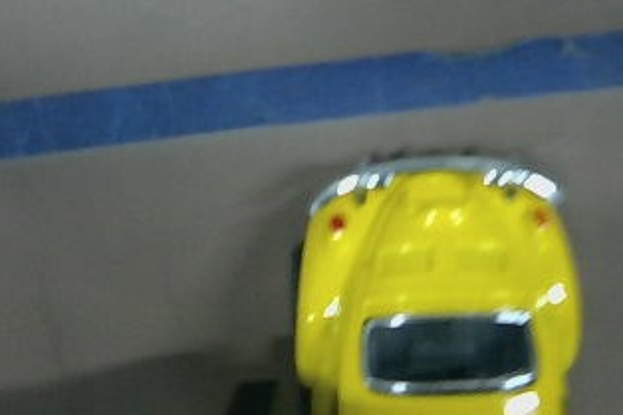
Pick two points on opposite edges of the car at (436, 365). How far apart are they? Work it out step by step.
Real span ≈ 4.4 cm
Edge pixels: (296, 365), (572, 365)
Span in the image = 572 - 296 = 276 px
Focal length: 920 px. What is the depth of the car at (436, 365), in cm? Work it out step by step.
Depth = focal length × real span / span in the image = 920 × 4.4 / 276 = 14.7 cm
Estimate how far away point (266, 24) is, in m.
0.157
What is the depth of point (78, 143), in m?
0.159
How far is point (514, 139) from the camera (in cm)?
16.5
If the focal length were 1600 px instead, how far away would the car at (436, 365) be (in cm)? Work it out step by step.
Depth = focal length × real span / span in the image = 1600 × 4.4 / 276 = 25.5 cm
